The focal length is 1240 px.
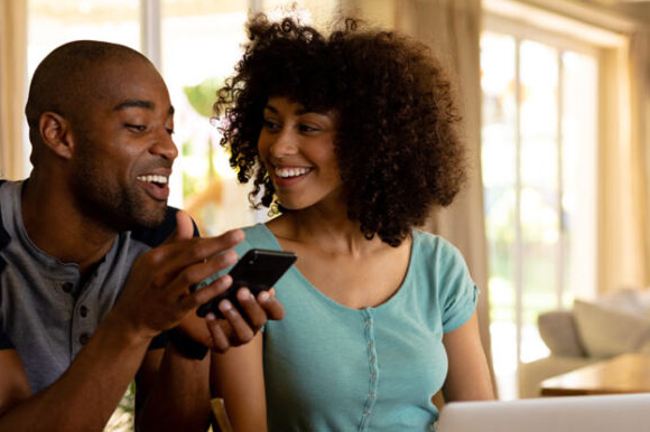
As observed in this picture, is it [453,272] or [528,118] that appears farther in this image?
[528,118]

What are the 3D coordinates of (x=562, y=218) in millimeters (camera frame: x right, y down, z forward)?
(1605, 20, 8411)

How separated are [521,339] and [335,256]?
5.73 metres

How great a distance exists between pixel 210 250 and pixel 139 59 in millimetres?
549

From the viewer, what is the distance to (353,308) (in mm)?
1973

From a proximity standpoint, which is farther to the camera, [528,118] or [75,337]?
[528,118]

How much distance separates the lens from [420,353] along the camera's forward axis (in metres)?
1.94

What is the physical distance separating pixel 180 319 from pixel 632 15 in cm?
821

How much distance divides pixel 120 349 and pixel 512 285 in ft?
20.4

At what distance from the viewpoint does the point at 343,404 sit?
6.20 ft

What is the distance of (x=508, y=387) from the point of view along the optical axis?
7373 mm

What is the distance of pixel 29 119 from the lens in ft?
6.26

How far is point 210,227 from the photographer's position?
5.05 metres

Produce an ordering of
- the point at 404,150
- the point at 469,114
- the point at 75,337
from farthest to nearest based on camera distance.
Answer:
the point at 469,114 > the point at 404,150 > the point at 75,337

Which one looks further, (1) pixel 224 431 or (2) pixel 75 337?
(2) pixel 75 337

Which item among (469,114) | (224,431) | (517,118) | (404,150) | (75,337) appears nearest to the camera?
(224,431)

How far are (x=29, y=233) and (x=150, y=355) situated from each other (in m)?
0.25

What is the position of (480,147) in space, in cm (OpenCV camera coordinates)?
(80, -35, 642)

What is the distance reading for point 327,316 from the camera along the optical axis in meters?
1.94

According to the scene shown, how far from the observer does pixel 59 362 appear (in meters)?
1.79

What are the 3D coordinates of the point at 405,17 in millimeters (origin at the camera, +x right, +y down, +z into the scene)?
(375, -930, 5855)

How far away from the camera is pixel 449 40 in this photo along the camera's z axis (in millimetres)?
6131

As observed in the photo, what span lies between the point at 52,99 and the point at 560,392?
6.72ft
